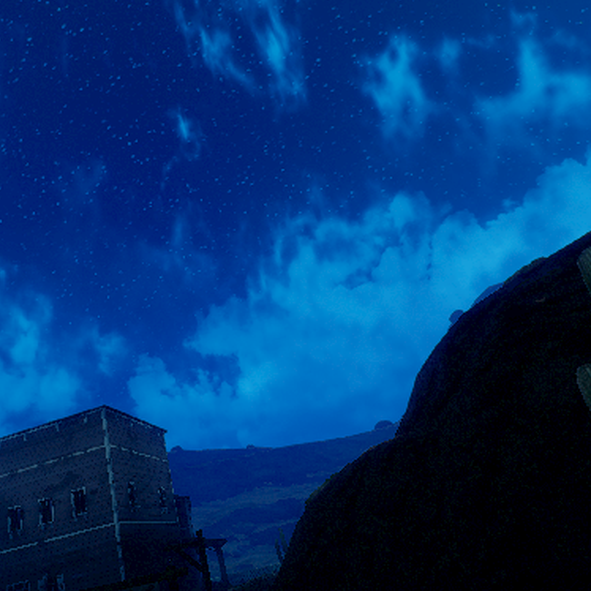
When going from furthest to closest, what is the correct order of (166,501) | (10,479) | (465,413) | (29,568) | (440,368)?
1. (166,501)
2. (10,479)
3. (29,568)
4. (440,368)
5. (465,413)

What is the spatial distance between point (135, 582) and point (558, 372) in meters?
8.21

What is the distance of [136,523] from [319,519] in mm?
17159

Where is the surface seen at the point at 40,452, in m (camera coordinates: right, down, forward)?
(-14.14, 8.77, 25.40)

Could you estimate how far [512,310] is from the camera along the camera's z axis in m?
10.6

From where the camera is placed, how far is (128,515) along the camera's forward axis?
24568 millimetres

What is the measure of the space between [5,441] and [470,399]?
2649 cm

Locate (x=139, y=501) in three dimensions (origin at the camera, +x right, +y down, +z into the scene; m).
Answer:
(-8.74, 11.63, 26.30)

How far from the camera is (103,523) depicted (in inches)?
917

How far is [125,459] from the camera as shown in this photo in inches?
1038

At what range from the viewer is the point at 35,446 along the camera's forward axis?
84.0ft

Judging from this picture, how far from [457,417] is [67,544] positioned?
2241cm

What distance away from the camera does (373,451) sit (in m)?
11.7

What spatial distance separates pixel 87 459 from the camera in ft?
81.5

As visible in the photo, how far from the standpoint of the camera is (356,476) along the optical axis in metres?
11.7

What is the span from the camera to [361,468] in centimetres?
1166

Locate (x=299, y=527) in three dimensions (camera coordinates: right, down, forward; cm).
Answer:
(5, 642, 1353)

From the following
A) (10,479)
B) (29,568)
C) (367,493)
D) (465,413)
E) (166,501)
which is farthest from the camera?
(166,501)

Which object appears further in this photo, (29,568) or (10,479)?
(10,479)

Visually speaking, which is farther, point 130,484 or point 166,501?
point 166,501

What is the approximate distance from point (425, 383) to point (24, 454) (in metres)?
22.5

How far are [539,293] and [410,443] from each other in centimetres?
383

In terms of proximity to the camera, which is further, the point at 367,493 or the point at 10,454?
the point at 10,454
